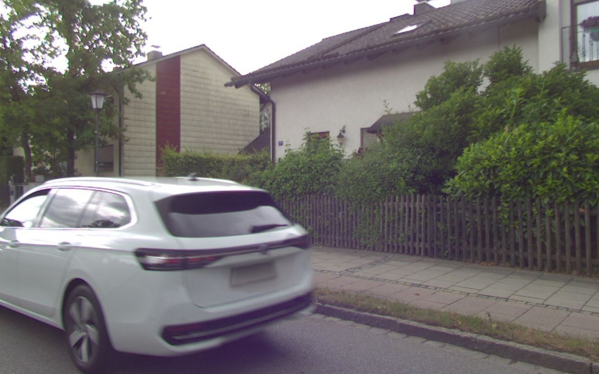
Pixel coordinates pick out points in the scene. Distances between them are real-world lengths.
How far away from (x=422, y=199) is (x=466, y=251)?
3.40 ft

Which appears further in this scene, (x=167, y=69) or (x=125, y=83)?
(x=167, y=69)

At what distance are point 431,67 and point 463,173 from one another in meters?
5.76

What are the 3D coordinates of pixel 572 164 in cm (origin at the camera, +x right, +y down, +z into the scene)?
(371, -31, 660)

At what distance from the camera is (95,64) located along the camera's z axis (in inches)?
769

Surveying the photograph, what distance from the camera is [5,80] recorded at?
61.5 feet

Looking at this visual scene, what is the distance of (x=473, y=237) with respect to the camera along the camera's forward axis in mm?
7645

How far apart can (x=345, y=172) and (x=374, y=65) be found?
226 inches

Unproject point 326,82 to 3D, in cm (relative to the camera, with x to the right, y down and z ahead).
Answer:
(85, -321, 1487)

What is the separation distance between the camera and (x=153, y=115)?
2443cm

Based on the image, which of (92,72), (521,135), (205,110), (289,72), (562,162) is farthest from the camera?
(205,110)

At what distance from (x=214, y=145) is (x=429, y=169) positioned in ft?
66.7

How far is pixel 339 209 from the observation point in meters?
3.33

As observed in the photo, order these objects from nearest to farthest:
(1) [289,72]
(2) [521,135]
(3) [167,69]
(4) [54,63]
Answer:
1. (2) [521,135]
2. (1) [289,72]
3. (4) [54,63]
4. (3) [167,69]

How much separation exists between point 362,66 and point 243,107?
16.1 meters

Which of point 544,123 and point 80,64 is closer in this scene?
point 544,123

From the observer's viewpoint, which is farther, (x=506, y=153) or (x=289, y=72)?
(x=289, y=72)

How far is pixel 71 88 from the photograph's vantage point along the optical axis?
19871mm

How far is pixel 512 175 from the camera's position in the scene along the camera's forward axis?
23.3 ft

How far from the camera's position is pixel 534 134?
6.93 metres

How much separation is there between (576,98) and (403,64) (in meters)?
5.64

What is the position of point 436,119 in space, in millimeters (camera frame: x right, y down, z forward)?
(2474, -1184, 8679)

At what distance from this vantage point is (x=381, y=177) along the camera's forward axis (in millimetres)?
8513
